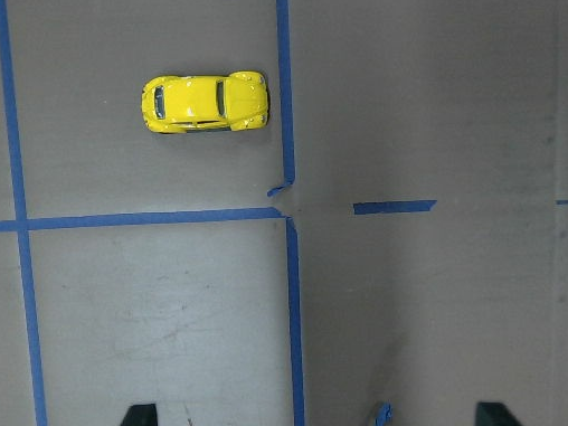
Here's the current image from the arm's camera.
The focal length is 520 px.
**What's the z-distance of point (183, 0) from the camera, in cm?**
45.0 cm.

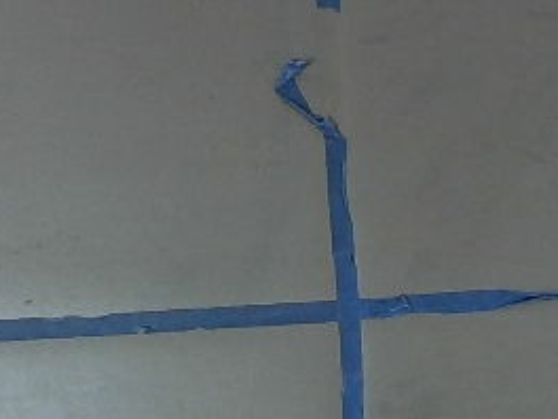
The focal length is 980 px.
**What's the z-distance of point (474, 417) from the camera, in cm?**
44.8 cm.

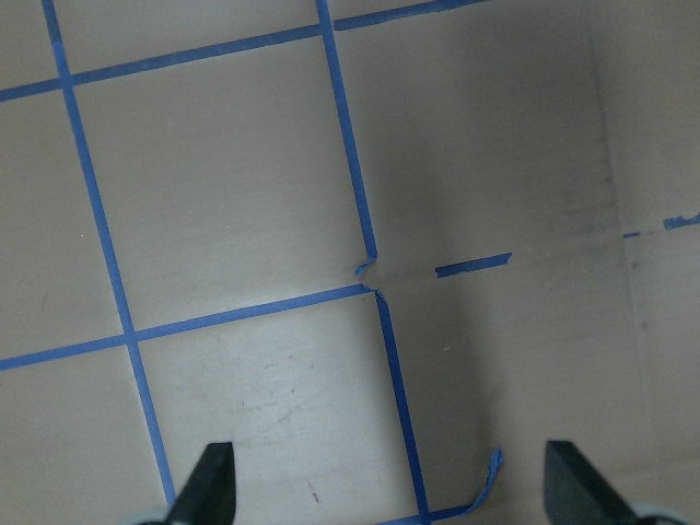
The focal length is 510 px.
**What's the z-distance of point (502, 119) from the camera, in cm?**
47.4 cm.

